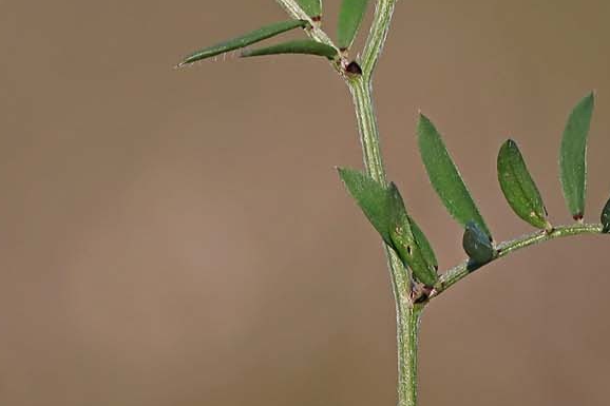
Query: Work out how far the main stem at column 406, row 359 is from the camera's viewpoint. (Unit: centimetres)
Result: about 19.4 cm
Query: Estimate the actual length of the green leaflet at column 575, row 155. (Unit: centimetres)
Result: about 1.2 cm
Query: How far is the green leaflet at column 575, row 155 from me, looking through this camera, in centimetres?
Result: about 21.7 cm
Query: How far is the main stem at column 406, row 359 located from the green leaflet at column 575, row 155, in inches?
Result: about 1.3 in
